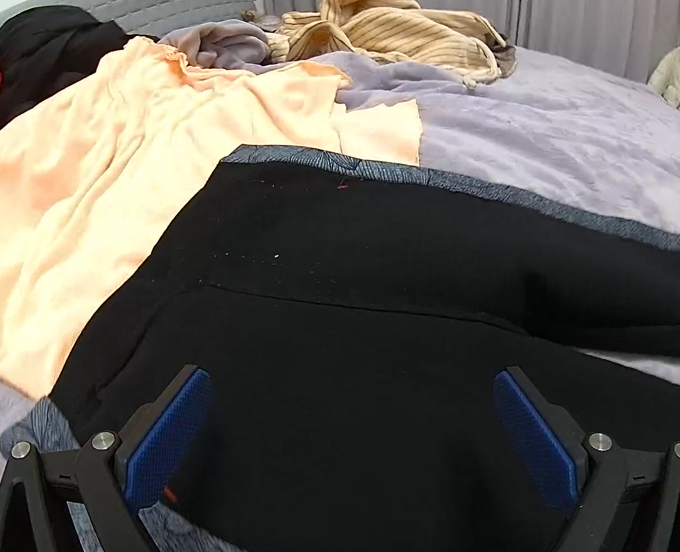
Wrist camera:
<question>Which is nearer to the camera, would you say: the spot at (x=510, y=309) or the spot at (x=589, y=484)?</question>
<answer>the spot at (x=589, y=484)</answer>
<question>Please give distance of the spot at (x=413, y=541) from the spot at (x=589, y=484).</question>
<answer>about 7.8 centimetres</answer>
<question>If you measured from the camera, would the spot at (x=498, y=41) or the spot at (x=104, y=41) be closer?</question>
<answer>the spot at (x=104, y=41)</answer>
